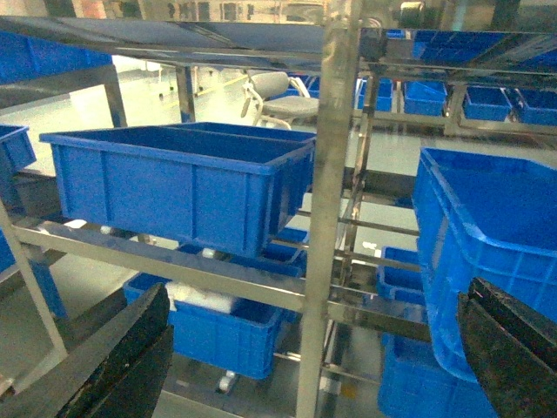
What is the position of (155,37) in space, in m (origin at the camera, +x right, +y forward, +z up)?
(-0.221, 0.593, 0.306)

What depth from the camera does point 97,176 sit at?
0.671 meters

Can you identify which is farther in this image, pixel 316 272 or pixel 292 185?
pixel 292 185

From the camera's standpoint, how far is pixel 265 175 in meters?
0.575

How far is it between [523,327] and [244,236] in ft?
1.809

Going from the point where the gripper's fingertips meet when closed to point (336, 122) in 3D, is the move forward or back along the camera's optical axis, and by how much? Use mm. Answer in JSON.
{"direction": "forward", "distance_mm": 318}

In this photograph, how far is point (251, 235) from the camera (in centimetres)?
61.5

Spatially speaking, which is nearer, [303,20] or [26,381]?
[303,20]

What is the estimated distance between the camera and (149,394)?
0.290ft

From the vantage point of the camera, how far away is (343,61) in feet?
1.257

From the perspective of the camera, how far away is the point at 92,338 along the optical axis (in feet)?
0.253

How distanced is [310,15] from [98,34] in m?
0.440

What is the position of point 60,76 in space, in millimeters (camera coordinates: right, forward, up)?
(-676, 1051, 425)

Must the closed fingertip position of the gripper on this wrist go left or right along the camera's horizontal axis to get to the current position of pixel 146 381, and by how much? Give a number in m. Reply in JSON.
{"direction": "left", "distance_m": 0.043}

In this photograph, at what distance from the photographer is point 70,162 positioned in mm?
682

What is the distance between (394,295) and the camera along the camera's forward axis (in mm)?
1011

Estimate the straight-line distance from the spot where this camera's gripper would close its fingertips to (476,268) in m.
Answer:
0.313

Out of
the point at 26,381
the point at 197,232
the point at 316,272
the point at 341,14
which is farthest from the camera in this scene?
the point at 26,381

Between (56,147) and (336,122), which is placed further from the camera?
(56,147)

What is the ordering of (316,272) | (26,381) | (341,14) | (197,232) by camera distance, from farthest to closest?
1. (26,381)
2. (197,232)
3. (316,272)
4. (341,14)

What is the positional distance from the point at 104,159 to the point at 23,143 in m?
1.345

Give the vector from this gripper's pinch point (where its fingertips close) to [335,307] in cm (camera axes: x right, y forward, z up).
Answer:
(6.9, 45.0, -11.9)

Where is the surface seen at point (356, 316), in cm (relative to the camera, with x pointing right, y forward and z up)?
(10.9, 54.4, -15.4)

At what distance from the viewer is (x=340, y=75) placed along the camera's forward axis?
1.284 ft

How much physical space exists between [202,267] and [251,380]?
710 mm

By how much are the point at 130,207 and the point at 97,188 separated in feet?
0.258

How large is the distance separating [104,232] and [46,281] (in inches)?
10.22
